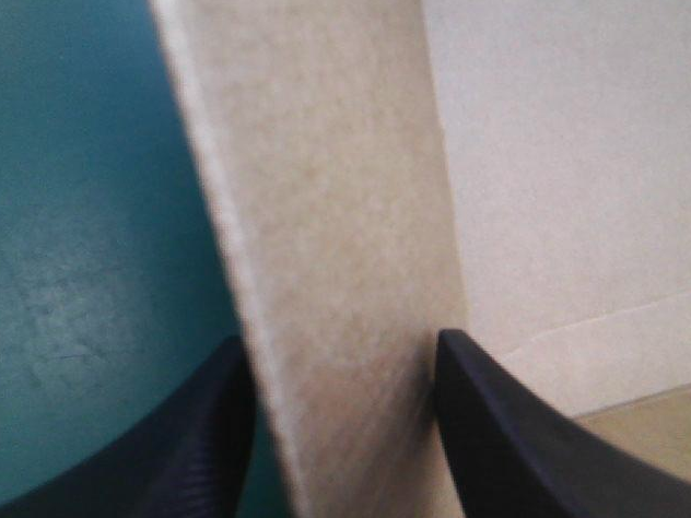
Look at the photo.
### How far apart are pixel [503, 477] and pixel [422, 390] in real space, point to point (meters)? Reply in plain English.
Roughly 0.048 metres.

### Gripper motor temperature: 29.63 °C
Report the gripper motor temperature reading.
29.63 °C

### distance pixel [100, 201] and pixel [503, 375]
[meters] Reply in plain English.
Around 0.132 metres.

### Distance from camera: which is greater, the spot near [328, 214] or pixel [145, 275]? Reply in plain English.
Pixel [145, 275] sits farther back.

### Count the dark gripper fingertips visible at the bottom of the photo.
There are two dark gripper fingertips.

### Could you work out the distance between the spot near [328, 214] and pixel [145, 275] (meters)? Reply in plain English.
I get 0.107 metres.

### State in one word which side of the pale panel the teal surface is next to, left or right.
Left

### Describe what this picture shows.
A close-up shows a beige strip-like piece between two dark, blurry gripper fingertips, with a teal surface on the left and a pale, pinkish-white panel on the right.

